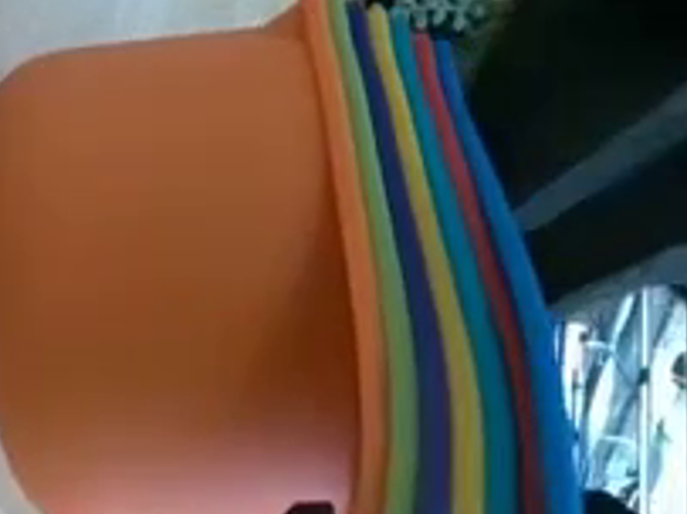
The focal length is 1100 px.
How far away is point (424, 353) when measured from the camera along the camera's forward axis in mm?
112

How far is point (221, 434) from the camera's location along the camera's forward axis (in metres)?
0.14

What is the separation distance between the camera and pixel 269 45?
143 mm

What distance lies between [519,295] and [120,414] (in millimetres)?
52

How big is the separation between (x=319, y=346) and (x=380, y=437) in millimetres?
28

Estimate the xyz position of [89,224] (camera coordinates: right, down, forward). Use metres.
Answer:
(-0.030, -0.004, 0.132)

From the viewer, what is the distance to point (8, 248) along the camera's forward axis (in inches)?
5.16

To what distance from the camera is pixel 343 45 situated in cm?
14.1

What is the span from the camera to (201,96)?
0.14 meters

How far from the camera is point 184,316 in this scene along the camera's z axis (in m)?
0.13

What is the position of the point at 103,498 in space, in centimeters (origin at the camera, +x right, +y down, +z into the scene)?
(-3.2, 3.2, 14.2)

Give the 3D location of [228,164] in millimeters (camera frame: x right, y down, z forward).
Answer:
(-14, -11, 134)

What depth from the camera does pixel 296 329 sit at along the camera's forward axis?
0.13 m

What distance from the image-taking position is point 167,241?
13.2 centimetres
